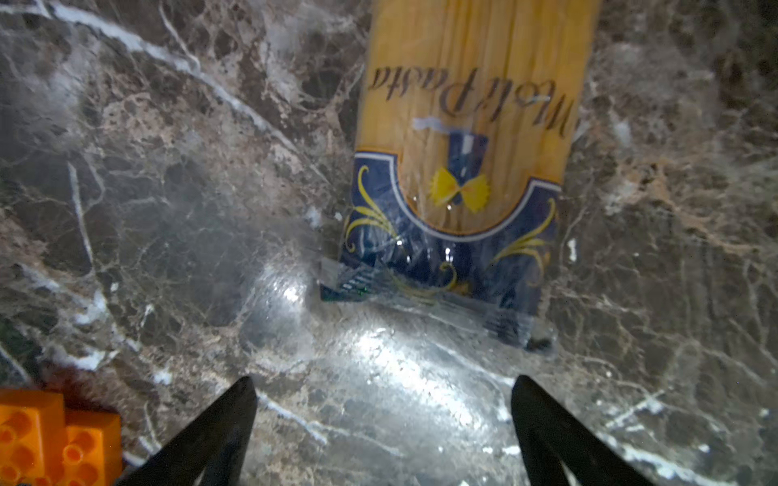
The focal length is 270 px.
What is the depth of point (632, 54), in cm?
10.9
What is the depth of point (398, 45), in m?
0.081
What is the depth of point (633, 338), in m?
0.125
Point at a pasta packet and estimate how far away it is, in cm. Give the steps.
Location: (474, 76)
Edges: (357, 134), (563, 173)
Size in the image = √((563 - 357)² + (173 - 134)²) = 210 px
Real size ≈ 6.3 cm
Distance = focal length · real size / size in the image = 270 · 6.3 / 210 = 8.1 cm
